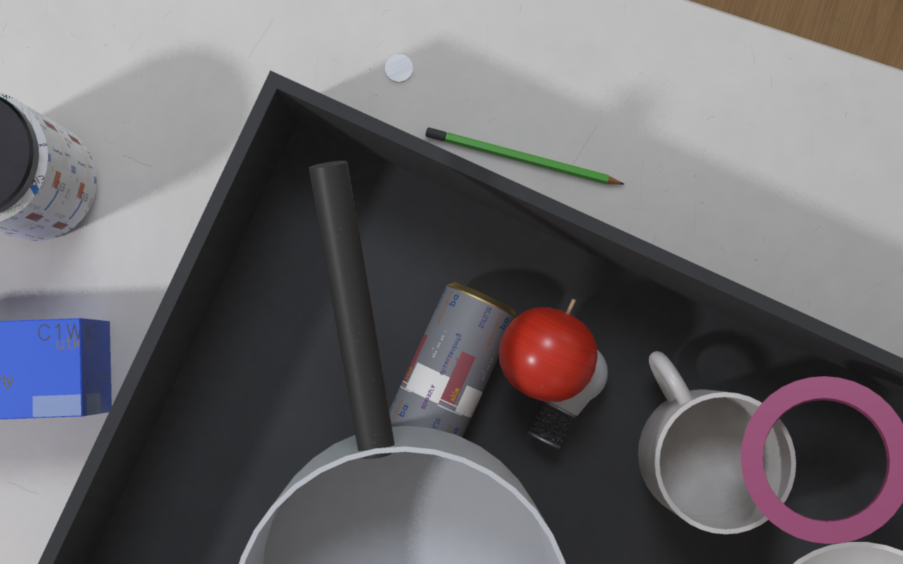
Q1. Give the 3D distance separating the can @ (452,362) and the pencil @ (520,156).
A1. 16.1 cm

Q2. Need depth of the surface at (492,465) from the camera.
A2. 82.9 cm

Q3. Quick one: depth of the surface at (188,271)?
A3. 85.0 cm

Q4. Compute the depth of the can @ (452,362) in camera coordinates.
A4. 91.1 cm

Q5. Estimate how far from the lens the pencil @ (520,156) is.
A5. 96.8 cm

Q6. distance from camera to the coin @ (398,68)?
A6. 97.6 cm

